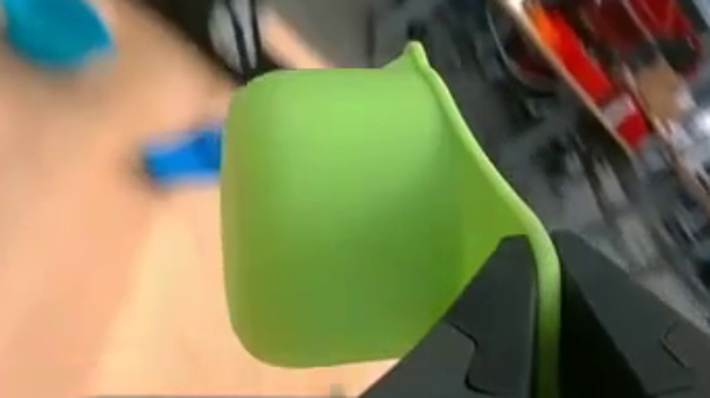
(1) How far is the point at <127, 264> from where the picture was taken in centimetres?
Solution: 46.8
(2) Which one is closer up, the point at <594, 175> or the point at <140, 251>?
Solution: point at <140, 251>
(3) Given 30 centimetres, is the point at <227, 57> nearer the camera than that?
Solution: No
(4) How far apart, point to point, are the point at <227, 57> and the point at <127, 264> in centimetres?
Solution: 27.0
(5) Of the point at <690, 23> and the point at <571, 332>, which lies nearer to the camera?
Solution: point at <571, 332>
